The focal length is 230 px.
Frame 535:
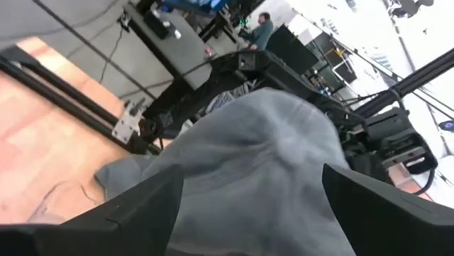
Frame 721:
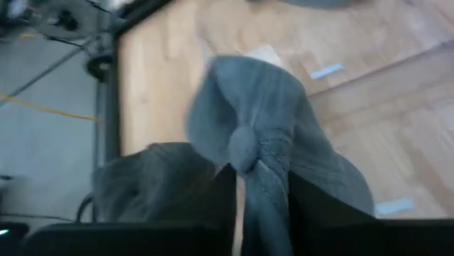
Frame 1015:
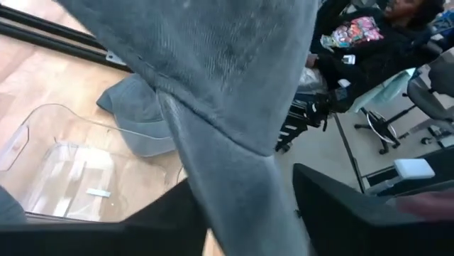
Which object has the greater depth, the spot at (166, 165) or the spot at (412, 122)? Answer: spot at (412, 122)
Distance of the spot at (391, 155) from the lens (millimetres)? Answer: 2555
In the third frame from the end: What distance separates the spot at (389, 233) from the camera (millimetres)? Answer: 68
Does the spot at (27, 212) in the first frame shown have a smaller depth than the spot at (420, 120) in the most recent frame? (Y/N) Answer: Y.
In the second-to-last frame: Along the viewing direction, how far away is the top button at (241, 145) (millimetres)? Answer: 87
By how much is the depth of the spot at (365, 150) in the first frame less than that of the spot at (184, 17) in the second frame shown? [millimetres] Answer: 112
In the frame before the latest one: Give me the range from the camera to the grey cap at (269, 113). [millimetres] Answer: 99
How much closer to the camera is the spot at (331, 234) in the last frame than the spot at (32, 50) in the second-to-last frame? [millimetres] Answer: 2895
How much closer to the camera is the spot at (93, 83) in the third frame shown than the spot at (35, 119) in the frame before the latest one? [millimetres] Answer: 1809
